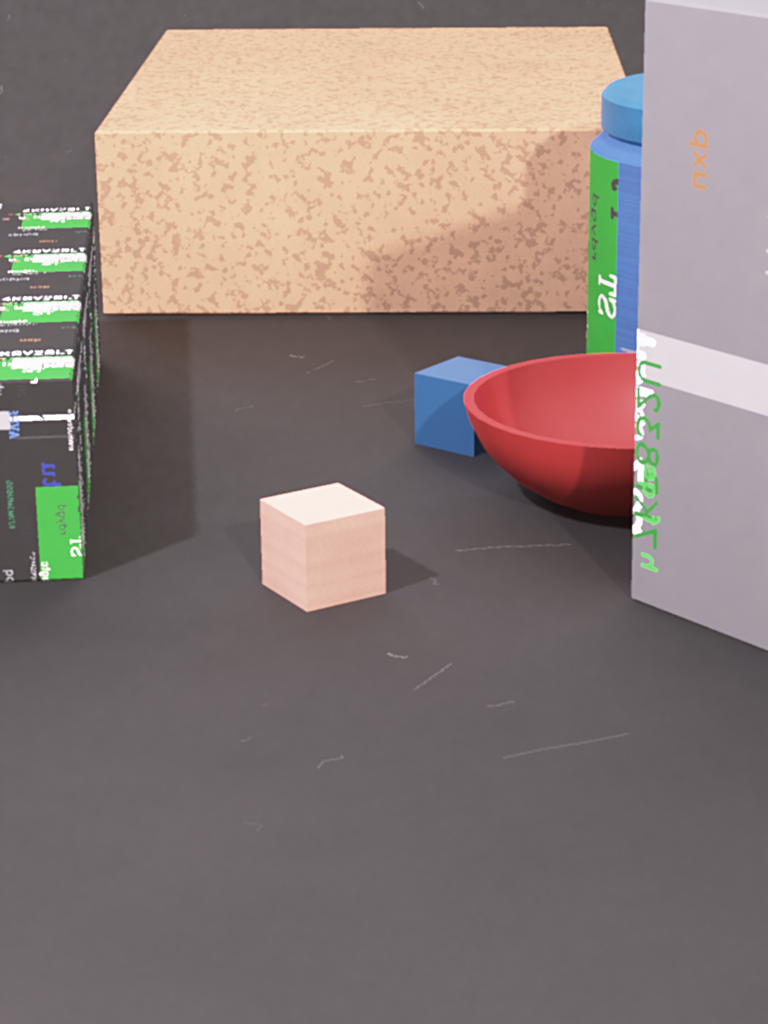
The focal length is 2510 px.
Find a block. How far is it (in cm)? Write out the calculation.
Position in the image: (323, 546)
Endpoints: (262, 549), (384, 545)
Apparent size = sqrt((384 - 262)^2 + (549 - 545)^2) = 122 px
Actual size: about 3.5 cm
Distance from the camera = focal length * actual size / apparent size = 2510 * 3.5 / 122 = 72.0 cm
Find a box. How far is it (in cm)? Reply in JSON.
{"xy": [353, 171], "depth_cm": 95.4}
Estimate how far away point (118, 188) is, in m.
0.96
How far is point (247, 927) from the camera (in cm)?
51.9
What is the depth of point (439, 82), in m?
1.04
